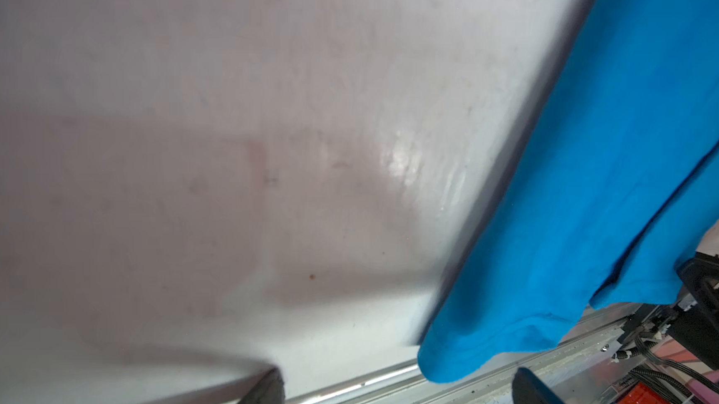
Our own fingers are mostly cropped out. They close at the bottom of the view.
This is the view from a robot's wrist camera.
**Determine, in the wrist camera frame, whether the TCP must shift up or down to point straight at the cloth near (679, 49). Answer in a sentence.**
Go up.

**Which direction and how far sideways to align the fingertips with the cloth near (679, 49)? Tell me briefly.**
Approximately 75 mm to the right.

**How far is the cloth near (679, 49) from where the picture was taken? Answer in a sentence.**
I'd estimate 73 mm.

